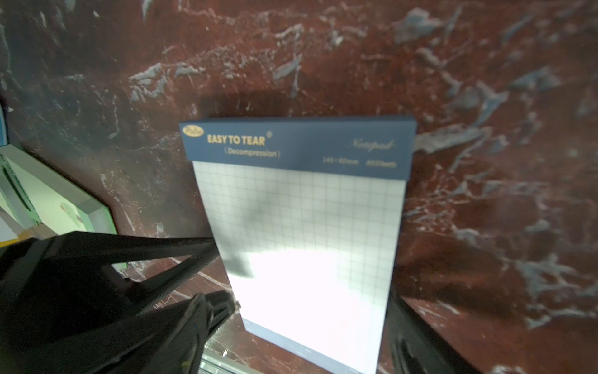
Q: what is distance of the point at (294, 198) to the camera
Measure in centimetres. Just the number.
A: 8.5
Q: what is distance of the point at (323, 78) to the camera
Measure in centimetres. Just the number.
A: 7.4
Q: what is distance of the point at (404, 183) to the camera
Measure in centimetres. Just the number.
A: 6.6
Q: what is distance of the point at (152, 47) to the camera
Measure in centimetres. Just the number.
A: 9.9
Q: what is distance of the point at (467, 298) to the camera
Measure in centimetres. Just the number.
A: 8.8
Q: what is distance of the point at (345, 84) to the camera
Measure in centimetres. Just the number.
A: 7.2
